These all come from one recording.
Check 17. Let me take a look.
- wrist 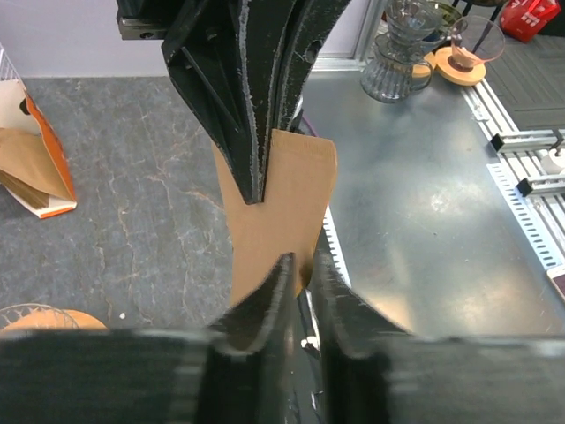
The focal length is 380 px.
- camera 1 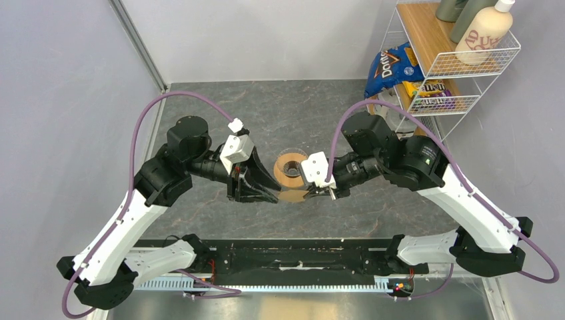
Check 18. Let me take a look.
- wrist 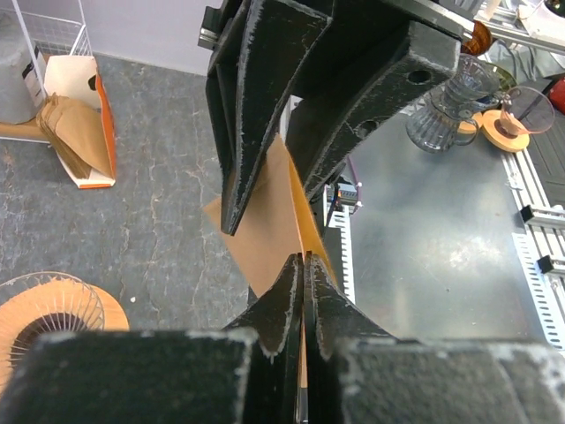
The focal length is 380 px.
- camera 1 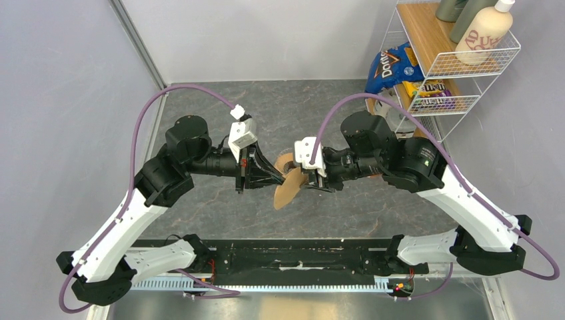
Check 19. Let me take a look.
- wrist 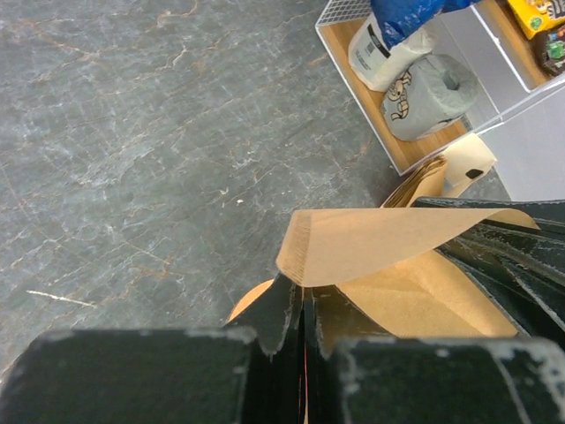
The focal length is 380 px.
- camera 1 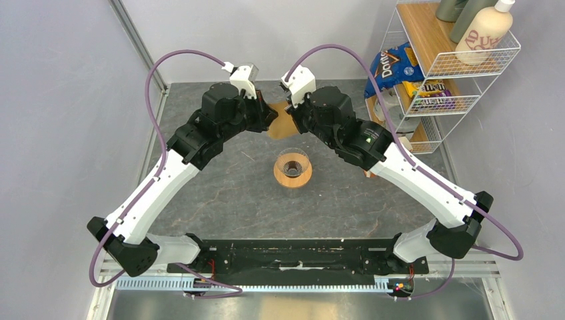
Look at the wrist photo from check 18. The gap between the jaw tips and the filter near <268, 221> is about 0.029 metres.
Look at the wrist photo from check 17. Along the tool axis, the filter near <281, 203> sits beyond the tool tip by 0.030 metres.
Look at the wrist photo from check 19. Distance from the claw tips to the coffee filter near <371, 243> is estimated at 0.033 metres.
